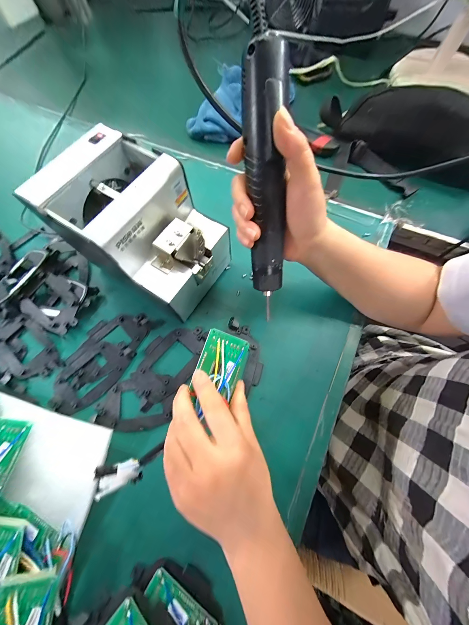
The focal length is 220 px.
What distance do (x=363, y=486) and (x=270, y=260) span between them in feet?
1.104

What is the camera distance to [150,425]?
0.279m

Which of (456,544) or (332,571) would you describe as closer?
(456,544)

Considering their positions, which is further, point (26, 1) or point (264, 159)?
point (26, 1)

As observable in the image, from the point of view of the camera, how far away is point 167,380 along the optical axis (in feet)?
0.963

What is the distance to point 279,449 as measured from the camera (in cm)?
27.9

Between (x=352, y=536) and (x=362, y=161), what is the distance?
607mm

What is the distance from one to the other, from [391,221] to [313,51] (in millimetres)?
564

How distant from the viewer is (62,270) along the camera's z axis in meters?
0.350

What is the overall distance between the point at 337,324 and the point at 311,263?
11.7cm

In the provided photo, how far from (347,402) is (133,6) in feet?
3.569

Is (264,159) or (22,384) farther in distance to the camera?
(22,384)

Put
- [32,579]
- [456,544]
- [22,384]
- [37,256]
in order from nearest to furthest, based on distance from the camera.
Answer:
[456,544], [32,579], [22,384], [37,256]

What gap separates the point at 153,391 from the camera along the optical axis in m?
0.287

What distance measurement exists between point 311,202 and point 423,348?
39.9 centimetres

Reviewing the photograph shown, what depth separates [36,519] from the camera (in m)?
0.234

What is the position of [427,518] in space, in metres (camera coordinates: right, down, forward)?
(0.178, 0.190, 0.204)

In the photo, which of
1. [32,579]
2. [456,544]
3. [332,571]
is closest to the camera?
[456,544]

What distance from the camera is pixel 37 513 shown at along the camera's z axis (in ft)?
0.775

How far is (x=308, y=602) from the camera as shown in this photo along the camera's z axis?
0.175 metres

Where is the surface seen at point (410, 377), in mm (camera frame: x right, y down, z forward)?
(243, 90, 306)

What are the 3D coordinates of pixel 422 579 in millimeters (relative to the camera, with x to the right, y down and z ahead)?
(162, 230, 191)

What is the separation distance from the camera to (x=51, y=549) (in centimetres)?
22.5
